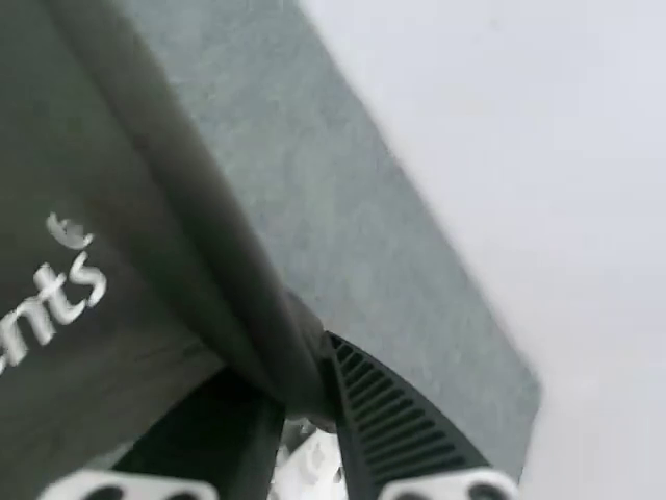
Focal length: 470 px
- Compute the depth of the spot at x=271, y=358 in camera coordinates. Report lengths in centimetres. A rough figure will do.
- 12 cm.
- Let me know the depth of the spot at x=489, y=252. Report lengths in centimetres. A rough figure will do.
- 47 cm.
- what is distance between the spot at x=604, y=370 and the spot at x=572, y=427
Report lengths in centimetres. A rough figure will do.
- 7 cm.
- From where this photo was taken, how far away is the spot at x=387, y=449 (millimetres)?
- 86 mm.
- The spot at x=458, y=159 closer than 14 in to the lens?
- No.
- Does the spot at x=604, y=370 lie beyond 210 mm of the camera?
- Yes.
